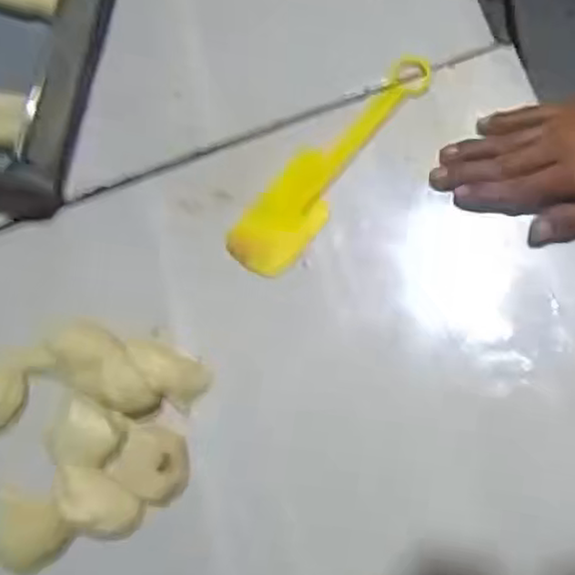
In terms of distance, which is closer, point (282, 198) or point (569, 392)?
point (569, 392)

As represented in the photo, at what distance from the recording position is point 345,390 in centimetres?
46.6

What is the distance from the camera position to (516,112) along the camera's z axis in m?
0.452

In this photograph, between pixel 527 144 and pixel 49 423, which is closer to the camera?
pixel 527 144

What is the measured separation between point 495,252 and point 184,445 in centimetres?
24.5

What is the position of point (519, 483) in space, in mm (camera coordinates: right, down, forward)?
(151, 129, 419)

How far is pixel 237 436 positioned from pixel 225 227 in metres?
0.145

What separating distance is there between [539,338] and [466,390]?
0.201 ft

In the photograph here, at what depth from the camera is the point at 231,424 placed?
463 millimetres

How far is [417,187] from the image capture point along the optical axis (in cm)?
47.6

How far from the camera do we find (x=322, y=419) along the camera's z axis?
46.1cm

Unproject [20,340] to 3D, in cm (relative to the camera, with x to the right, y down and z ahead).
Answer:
(-16.7, 3.5, 48.1)

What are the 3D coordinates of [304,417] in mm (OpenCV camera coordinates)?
(13, 88, 462)

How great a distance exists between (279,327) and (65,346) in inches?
5.38

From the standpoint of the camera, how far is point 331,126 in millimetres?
494

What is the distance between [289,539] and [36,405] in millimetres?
191

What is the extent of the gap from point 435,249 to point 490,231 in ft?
0.134

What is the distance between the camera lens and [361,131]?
1.600 feet

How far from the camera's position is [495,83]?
47.3 cm

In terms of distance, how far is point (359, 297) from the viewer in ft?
1.569

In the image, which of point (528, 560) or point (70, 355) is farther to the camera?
point (70, 355)
